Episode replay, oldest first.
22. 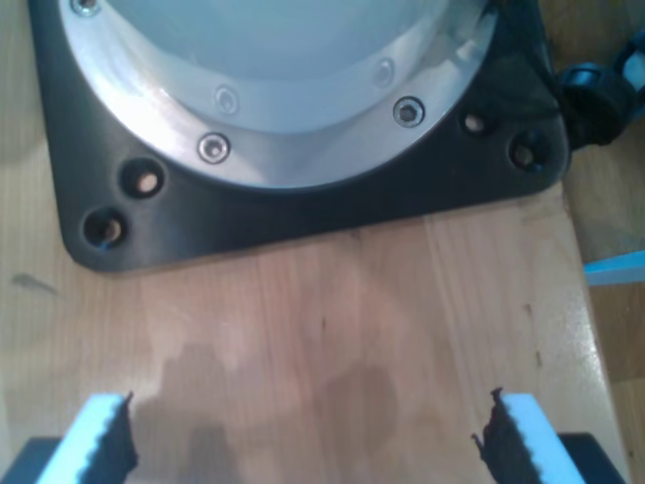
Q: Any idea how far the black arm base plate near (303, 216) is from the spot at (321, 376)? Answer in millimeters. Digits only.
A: 47
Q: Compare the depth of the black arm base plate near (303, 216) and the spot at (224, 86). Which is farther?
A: black arm base plate near (303, 216)
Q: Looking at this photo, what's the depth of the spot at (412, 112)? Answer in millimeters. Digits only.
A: 156
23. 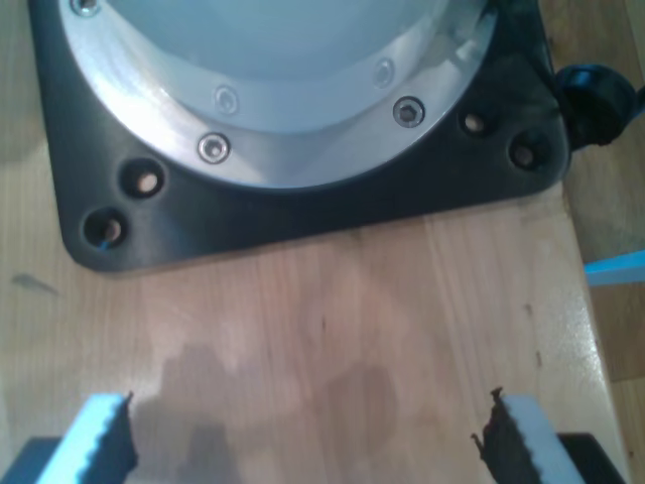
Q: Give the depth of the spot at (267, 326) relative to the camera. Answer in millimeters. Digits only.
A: 178
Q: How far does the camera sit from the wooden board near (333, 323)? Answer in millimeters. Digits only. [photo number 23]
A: 179
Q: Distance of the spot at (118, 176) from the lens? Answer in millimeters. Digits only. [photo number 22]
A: 176
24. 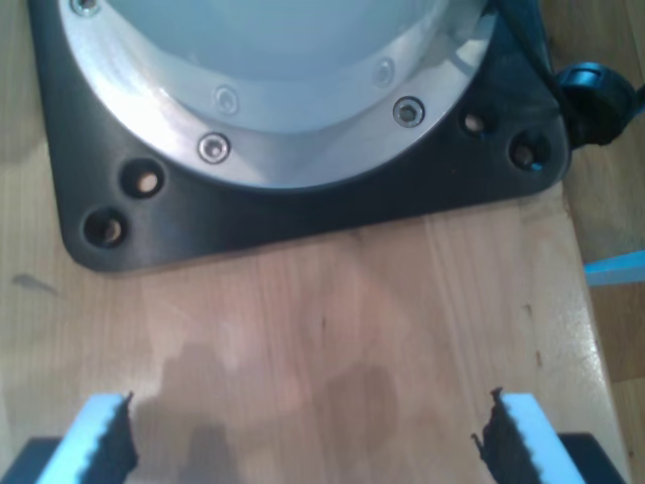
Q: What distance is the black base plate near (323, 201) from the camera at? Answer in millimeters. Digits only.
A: 167
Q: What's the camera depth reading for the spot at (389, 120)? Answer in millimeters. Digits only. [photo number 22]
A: 150
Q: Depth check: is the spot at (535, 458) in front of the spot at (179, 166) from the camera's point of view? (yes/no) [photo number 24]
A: yes
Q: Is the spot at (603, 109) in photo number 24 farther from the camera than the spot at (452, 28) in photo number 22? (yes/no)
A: yes
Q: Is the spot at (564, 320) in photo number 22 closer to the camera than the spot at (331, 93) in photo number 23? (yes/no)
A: no
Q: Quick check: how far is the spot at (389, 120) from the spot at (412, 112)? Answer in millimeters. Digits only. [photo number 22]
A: 10
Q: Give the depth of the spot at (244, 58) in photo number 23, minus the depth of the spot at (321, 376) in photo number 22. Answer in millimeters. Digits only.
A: -77
